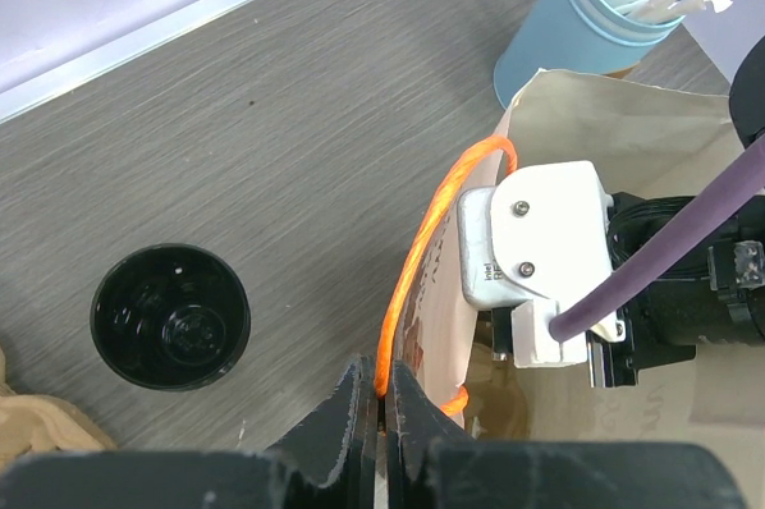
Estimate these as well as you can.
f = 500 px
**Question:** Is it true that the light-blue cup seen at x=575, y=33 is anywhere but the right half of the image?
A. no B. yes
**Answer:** A

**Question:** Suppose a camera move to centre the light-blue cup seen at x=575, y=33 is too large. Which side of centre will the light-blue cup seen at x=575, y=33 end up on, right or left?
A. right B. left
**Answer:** B

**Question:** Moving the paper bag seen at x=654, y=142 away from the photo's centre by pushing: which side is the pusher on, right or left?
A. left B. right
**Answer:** A

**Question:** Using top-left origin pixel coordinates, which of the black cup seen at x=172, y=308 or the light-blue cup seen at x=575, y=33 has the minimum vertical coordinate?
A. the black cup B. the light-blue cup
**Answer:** B

